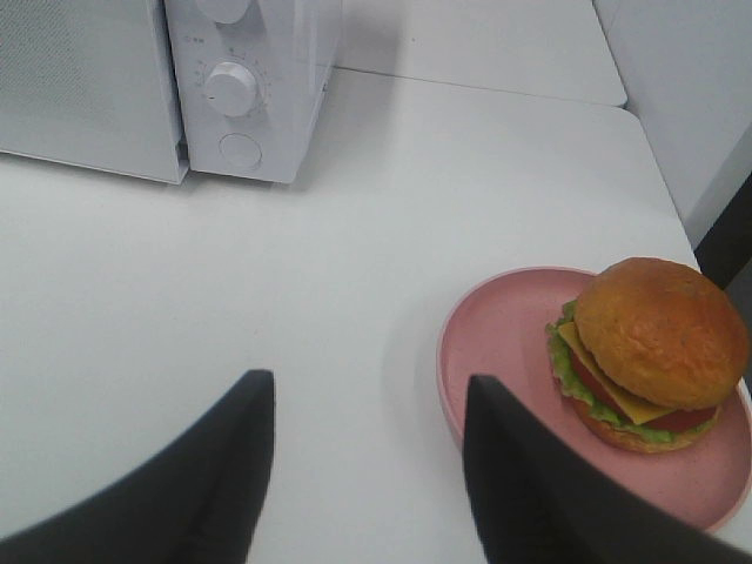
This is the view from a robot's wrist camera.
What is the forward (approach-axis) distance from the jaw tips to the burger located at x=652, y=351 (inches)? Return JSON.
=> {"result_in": 7.4}
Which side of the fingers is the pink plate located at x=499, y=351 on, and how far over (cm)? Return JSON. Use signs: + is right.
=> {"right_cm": 9.2}
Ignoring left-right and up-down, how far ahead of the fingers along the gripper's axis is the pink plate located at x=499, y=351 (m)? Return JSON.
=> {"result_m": 0.260}
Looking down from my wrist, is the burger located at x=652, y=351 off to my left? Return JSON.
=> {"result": false}
